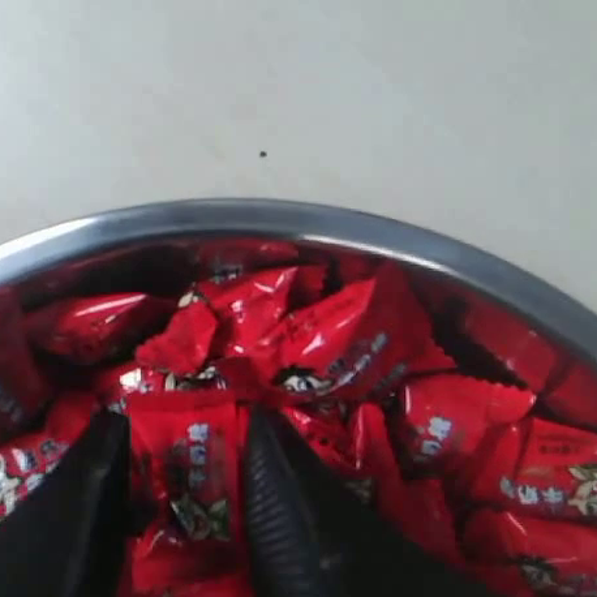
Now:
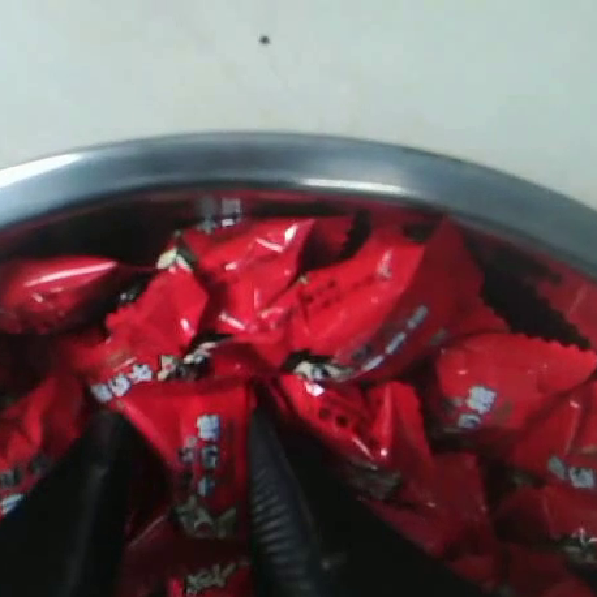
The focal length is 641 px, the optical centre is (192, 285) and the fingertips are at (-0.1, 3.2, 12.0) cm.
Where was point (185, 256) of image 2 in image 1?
[200, 298]
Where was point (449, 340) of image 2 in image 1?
[409, 376]
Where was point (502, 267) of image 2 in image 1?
[447, 318]
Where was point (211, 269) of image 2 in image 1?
[220, 307]
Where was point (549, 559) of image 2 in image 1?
[510, 576]
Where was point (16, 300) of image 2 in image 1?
[69, 325]
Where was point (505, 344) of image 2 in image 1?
[456, 382]
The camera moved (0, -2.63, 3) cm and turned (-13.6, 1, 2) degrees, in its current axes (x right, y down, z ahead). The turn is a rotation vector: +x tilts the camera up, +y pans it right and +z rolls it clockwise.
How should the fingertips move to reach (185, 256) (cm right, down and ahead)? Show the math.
Match in image 1: (200, 298)
Lens distortion: small
With the camera's turn undone = (200, 298) rotated by (13.6, -1, -2) degrees = (187, 144)
Shift in y = 144 - 256 = -112 px
Pixels from centre = 144 - 285 = -141 px
Depth = (focal length * move down - pixels from centre * move ahead) / shift = (641 * (-2.63) - (-141) * 3) / (-112) = (-1685.83 - (-423)) / (-112) = -1262.83 / (-112) = 11.3 cm
Right of the camera = (x - centre x) * depth / focal length = (185 - 192) * 11.3 / 641 = -0.1 cm
Down from the camera = (y - centre y) * depth / focal length = (256 - 285) * 11.3 / 641 = -0.5 cm
Offset = (right, down, depth) - fingertips = (-0.1, -0.5, 11.3) - (-0.1, 3.2, 12.0) = (0.0, -3.7, -0.7) cm
Between the fingers? no
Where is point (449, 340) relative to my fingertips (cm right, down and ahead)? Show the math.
Match in image 1: (409, 376)
Lens distortion: small
With the camera's turn undone = (409, 376) rotated by (13.6, -1, -2) degrees = (396, 216)
Shift in y = 216 - 340 = -124 px
Pixels from centre = 216 - 285 = -69 px
Depth = (focal length * move down - pixels from centre * move ahead) / shift = (641 * (-2.63) - (-69) * 3) / (-124) = (-1685.83 - (-207)) / (-124) = -1478.83 / (-124) = 11.9 cm
Right of the camera = (x - centre x) * depth / focal length = (449 - 192) * 11.9 / 641 = 4.8 cm
Down from the camera = (y - centre y) * depth / focal length = (340 - 285) * 11.9 / 641 = 1.0 cm
Offset = (right, down, depth) - fingertips = (4.8, 1.0, 11.9) - (-0.1, 3.2, 12.0) = (4.9, -2.2, -0.1) cm
Between the fingers? no
